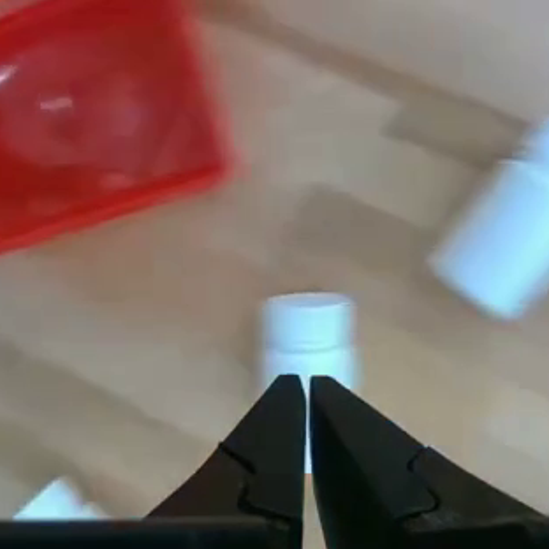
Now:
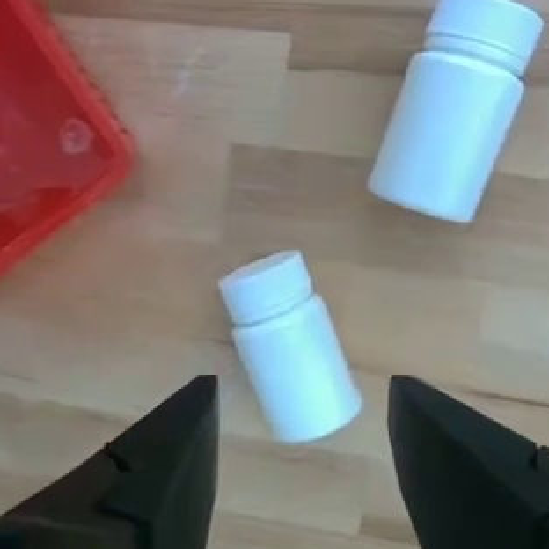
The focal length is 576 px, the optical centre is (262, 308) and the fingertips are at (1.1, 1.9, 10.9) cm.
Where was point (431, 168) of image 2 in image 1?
[493, 264]
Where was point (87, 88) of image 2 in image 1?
[202, 90]
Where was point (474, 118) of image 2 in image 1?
[543, 233]
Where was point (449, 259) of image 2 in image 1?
[482, 349]
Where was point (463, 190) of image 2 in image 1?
[516, 293]
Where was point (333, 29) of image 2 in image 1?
[436, 109]
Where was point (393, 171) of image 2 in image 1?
[457, 255]
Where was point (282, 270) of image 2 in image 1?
[332, 311]
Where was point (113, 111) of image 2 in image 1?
[217, 117]
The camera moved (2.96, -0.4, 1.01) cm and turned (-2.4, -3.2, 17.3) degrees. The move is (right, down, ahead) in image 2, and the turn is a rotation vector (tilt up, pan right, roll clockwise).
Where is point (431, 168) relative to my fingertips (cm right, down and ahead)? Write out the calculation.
Same point in image 1: (493, 264)
Lens distortion: small
Corrected for the turn = (493, 264) rotated by (2.4, 3.2, -17.3) degrees = (504, 165)
Shift in x = 504 − 431 = 73 px
Pixels from centre = 504 − 262 = 242 px
Depth = (focal length × move right − pixels from centre × move ahead) ÷ shift = (576 × 2.96 − 242 × 1.01) ÷ 73 = (1704.96 − 244.42) ÷ 73 = 1460.54 ÷ 73 = 20.0 cm
Right of the camera = (x − centre x) × depth ÷ focal length = (431 − 262) × 20.0 ÷ 576 = 5.9 cm
Down from the camera = (y − centre y) × depth ÷ focal length = (168 − 308) × 20.0 ÷ 576 = -4.9 cm
From the fingertips = (right, down, depth) − fingertips = (5.9, -4.9, 20.0) − (1.1, 1.9, 10.9) = (4.8, -6.8, 9.1) cm
If I closed now, would that point be between the fingertips? no
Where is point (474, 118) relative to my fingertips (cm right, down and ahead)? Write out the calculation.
Same point in image 1: (543, 233)
Lens distortion: small
Corrected for the turn = (543, 233) rotated by (2.4, 3.2, -17.3) degrees = (546, 118)
Shift in x = 546 − 474 = 72 px
Pixels from centre = 546 − 262 = 284 px
Depth = (focal length × move right − pixels from centre × move ahead) ÷ shift = (576 × 2.96 − 284 × 1.01) ÷ 72 = (1704.96 − 286.84) ÷ 72 = 1418.12 ÷ 72 = 19.7 cm
Right of the camera = (x − centre x) × depth ÷ focal length = (474 − 262) × 19.7 ÷ 576 = 7.3 cm
Down from the camera = (y − centre y) × depth ÷ focal length = (118 − 308) × 19.7 ÷ 576 = -6.5 cm
From the fingertips = (right, down, depth) − fingertips = (7.3, -6.5, 19.7) − (1.1, 1.9, 10.9) = (6.2, -8.4, 8.8) cm
If I closed now, would that point be between the fingertips? no
